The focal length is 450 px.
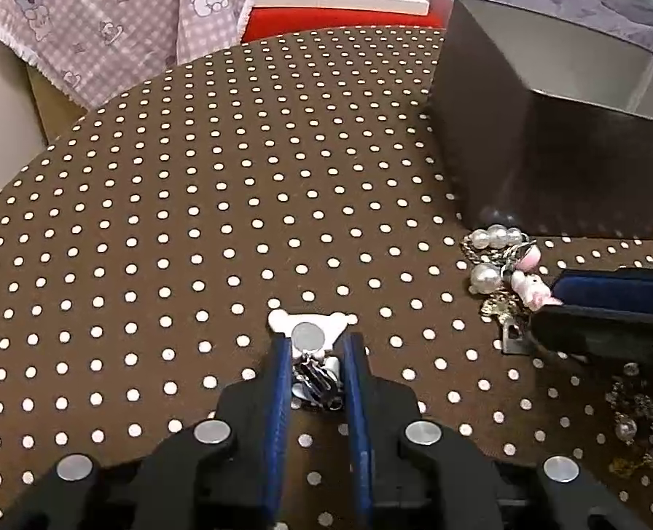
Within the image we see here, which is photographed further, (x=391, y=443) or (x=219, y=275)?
(x=219, y=275)

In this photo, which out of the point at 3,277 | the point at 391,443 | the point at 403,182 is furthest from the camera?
the point at 403,182

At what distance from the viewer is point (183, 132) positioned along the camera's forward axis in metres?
0.195

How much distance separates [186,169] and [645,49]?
262 millimetres

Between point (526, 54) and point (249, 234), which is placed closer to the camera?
point (249, 234)

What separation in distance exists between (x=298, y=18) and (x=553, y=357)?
1.284m

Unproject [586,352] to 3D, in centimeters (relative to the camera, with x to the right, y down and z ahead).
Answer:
(7.9, 2.8, 11.9)

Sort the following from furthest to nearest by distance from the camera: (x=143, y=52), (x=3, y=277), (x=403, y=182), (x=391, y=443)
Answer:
(x=143, y=52)
(x=403, y=182)
(x=3, y=277)
(x=391, y=443)

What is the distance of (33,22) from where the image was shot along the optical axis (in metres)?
0.690

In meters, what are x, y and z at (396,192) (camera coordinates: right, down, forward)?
(0.029, -0.030, 0.185)

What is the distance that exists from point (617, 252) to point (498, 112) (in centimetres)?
9.6

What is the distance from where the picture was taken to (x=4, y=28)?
64.0 cm

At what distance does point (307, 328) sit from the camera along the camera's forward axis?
137 millimetres

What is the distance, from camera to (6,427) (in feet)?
0.343

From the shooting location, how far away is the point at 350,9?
121.1 cm

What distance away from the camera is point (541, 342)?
13.6 cm

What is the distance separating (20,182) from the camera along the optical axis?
0.540 ft

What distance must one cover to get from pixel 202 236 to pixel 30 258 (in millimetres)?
68

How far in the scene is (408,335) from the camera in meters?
0.144

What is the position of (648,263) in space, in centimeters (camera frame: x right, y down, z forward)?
(15.6, 0.2, 17.8)

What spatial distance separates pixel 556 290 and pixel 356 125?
0.402 feet

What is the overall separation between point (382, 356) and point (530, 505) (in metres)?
0.077

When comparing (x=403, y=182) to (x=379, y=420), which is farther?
(x=403, y=182)
